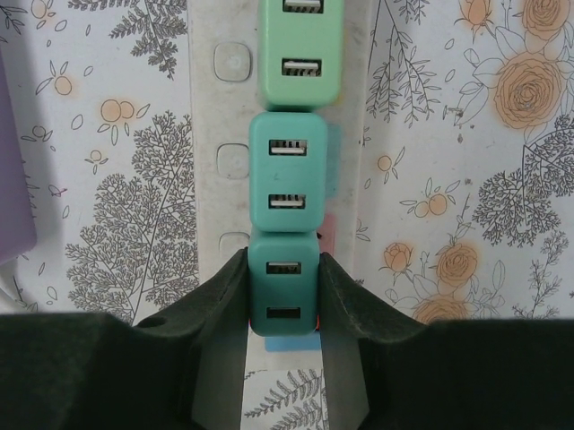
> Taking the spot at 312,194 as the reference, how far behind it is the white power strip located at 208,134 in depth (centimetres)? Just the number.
3.5
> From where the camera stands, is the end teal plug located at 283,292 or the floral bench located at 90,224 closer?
end teal plug
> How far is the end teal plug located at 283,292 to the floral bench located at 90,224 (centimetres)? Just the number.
12.6
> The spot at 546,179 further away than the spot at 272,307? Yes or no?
Yes.
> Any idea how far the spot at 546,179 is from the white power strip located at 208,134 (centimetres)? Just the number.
19.9
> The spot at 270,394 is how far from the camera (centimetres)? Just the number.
23.0
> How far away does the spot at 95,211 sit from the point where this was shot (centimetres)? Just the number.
18.9
